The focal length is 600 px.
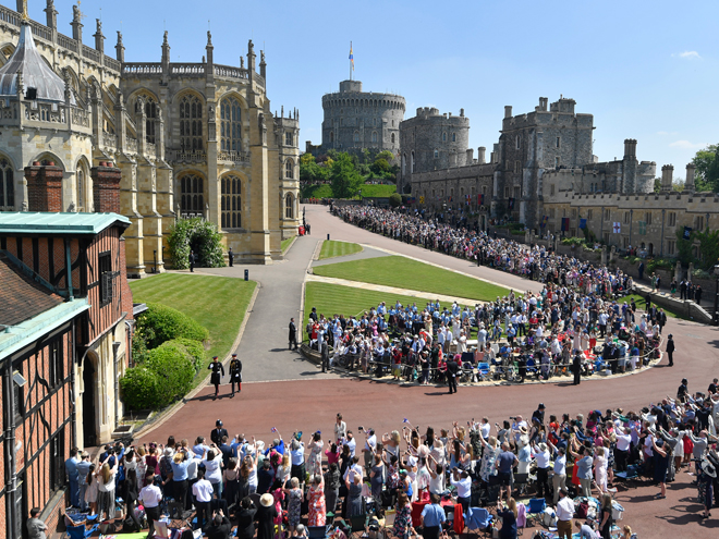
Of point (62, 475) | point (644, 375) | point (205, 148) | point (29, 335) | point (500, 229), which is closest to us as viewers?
point (29, 335)

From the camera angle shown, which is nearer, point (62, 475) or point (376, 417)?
point (62, 475)

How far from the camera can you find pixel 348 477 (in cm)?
1148

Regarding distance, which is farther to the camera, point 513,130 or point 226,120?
point 513,130

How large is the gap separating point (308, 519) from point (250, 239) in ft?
115

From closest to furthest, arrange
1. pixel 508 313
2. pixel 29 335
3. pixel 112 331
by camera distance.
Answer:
pixel 29 335 < pixel 112 331 < pixel 508 313

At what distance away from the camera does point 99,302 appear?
14088 mm

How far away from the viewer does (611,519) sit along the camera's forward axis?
425 inches

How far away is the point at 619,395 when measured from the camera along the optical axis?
20742 millimetres

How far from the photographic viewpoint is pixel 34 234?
1236 centimetres

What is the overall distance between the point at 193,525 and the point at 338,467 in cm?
304

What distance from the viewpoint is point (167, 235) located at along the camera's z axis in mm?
40020

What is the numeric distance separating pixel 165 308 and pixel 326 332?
612cm

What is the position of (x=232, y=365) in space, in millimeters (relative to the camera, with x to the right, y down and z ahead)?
(-4069, 3074, 19199)

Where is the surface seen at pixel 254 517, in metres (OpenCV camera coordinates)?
(-1.86, 4.39, 10.58)

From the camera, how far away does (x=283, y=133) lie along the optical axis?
6234cm

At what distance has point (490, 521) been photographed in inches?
457

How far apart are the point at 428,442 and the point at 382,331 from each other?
40.8 ft

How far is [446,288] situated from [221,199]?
18.4 metres

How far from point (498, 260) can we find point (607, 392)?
25.6 metres

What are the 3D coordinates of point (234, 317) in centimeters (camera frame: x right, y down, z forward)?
(-588, 226, 2821)

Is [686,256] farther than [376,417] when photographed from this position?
Yes

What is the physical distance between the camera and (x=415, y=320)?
26.8 meters
